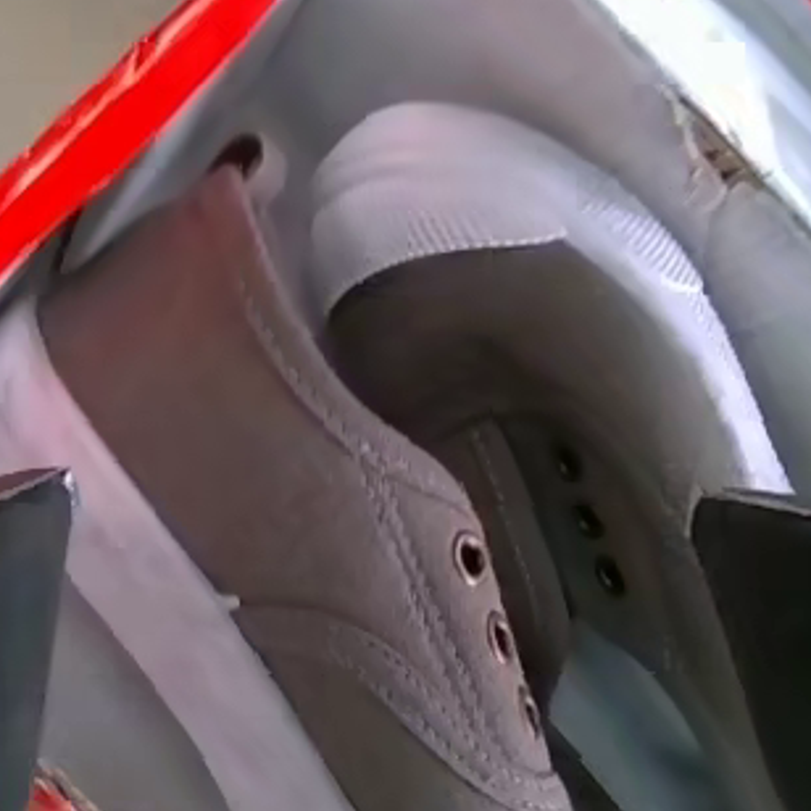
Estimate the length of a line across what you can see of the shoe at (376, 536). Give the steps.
Physical size ~ 3.2 cm
Edge pixels: (243, 627), (456, 483)
Apparent size = sqrt((456 - 243)**2 + (627 - 483)**2) = 257 px
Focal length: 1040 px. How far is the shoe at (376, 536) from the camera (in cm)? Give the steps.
Depth = focal length * physical size / apparent size = 1040 * 3.2 / 257 = 12.9 cm
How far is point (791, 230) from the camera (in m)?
0.154
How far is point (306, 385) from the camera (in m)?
0.129
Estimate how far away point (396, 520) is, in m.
0.125
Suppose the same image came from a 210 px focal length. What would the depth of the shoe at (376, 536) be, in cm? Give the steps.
Depth = focal length * physical size / apparent size = 210 * 3.2 / 257 = 2.6 cm
